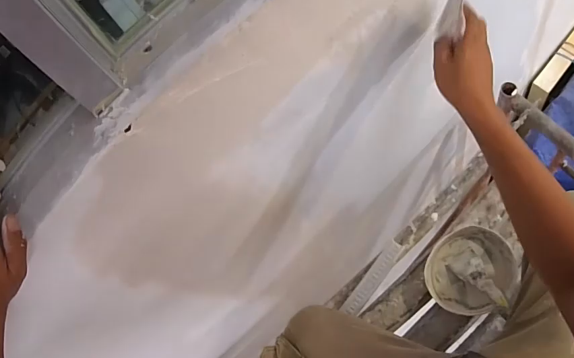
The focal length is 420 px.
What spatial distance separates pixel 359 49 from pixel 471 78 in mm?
169

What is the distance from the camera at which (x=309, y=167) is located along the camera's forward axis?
665 millimetres

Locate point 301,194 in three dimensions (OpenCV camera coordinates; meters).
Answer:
(0.024, 0.027, 0.713)

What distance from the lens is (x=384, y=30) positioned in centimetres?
54.9

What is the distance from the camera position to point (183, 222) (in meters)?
0.560

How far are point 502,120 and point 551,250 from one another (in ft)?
0.522

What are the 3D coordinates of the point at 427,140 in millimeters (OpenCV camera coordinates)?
(337, -93, 960)

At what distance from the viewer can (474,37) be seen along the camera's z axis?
0.440 m

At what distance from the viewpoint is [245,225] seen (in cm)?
66.2

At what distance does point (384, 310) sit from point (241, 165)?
0.442 meters

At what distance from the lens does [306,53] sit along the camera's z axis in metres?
0.483

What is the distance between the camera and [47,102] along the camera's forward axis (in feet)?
1.136

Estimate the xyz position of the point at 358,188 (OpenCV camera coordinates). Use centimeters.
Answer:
(14.9, 2.1, 86.7)

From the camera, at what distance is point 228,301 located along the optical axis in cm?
81.9

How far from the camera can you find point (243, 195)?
1.969ft

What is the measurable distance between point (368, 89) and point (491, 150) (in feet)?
0.864
